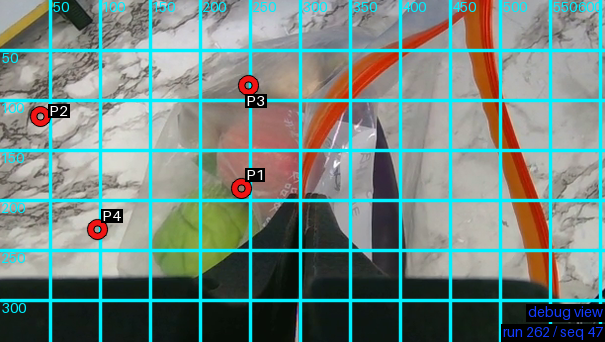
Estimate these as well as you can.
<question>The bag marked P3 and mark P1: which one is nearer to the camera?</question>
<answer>mark P1</answer>
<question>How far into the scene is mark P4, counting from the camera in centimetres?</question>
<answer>roughly 31.2 centimetres</answer>
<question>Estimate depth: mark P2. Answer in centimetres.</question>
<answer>roughly 32.0 centimetres</answer>
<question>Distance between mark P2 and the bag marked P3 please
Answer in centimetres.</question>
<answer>roughly 15.3 centimetres</answer>
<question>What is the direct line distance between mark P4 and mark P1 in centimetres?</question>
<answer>roughly 11.5 centimetres</answer>
